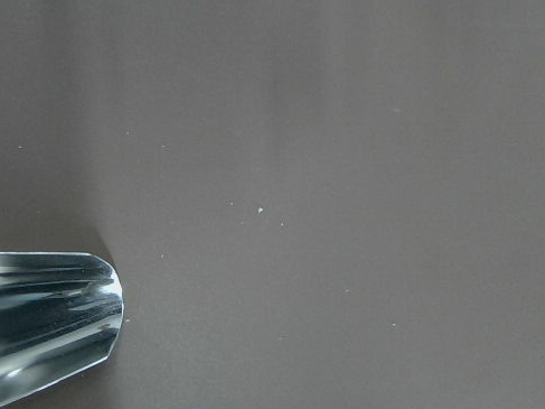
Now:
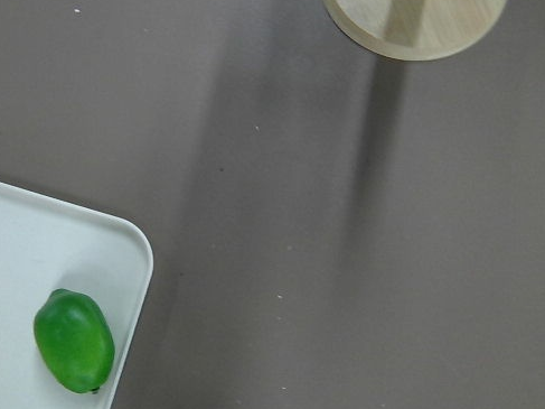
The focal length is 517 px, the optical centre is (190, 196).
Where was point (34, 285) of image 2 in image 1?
out of view
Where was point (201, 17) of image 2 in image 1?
out of view
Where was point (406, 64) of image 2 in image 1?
out of view
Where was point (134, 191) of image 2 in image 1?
out of view
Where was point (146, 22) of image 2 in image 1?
out of view
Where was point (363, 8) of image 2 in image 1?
out of view
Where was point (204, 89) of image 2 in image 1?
out of view
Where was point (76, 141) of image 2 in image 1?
out of view
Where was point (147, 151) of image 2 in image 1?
out of view
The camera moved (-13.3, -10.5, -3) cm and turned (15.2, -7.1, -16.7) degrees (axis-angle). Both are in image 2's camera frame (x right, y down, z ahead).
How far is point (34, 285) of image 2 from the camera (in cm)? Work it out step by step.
In image 1: out of view, so can't triangulate
Depth by eye: about 39.6 cm
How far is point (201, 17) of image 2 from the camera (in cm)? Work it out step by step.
In image 1: out of view, so can't triangulate
Depth by eye: about 42.9 cm
